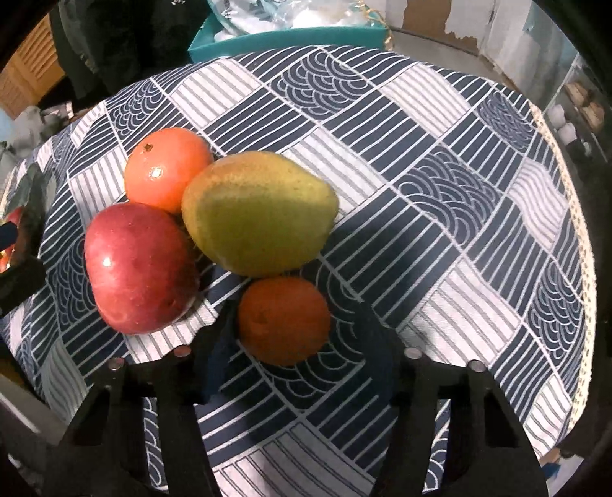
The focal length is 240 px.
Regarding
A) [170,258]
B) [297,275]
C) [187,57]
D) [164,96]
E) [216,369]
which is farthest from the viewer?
[187,57]

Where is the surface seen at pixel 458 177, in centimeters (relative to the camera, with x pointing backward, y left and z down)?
(-14.8, -12.7, -5.5)

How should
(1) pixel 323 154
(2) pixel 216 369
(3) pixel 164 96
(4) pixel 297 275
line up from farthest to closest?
(3) pixel 164 96, (1) pixel 323 154, (4) pixel 297 275, (2) pixel 216 369

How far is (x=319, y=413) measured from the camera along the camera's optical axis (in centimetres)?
10.6

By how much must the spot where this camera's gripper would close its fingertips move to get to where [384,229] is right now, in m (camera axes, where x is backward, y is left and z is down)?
(-0.015, -0.056, -0.048)

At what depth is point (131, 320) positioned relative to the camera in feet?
0.287

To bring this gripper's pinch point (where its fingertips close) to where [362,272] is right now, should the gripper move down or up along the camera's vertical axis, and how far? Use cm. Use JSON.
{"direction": "up", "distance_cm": 2.1}

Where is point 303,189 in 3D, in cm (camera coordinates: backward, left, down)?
(-9.5, -0.3, -2.4)

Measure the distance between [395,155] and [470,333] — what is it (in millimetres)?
140

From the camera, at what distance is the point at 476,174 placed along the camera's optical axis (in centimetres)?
14.6

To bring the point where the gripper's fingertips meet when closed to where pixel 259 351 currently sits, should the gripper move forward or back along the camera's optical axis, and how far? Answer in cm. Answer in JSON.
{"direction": "back", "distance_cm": 3.1}

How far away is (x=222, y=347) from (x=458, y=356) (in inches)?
5.41

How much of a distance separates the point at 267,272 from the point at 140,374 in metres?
0.072

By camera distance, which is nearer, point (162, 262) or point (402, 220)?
point (162, 262)

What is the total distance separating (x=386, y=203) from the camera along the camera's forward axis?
5.94 inches

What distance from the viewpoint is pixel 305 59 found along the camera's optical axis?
0.177 m

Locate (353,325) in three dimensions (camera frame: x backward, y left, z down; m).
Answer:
(-0.130, -0.033, 0.045)

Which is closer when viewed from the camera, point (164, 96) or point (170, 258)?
point (170, 258)

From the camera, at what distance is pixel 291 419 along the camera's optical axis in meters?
0.104

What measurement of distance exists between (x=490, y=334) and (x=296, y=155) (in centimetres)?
19.1

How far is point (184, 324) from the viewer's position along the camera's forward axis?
134mm

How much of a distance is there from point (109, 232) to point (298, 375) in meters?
0.121

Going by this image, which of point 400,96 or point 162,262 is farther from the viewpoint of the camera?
point 400,96

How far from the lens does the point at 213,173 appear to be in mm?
100

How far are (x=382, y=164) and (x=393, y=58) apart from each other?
0.460ft

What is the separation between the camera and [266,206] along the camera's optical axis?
0.303ft

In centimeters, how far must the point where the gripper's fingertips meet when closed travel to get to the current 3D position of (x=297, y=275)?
2.3
